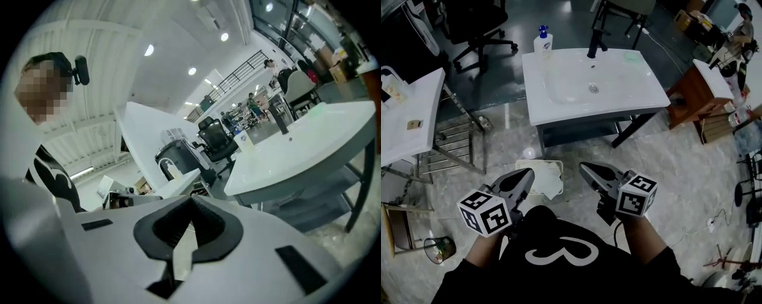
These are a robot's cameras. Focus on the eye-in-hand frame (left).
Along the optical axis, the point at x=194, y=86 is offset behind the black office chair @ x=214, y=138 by 391 cm.
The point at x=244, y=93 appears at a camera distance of 454 cm.
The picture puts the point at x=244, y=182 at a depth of 29 cm.
